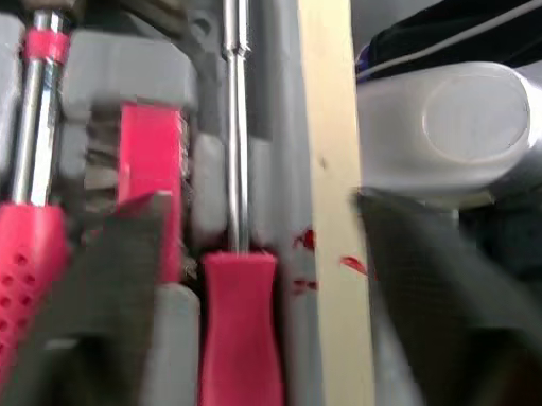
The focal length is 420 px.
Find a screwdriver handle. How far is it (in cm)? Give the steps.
Location: (241, 378)
Edges: (207, 334), (274, 334)
Size in the image = 274 - 207 = 67 px
Actual size: about 1.7 cm
Depth = focal length * actual size / size in the image = 420 * 1.7 / 67 = 10.7 cm
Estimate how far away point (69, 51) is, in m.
0.112
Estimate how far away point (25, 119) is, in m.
0.106
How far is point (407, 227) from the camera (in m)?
0.088
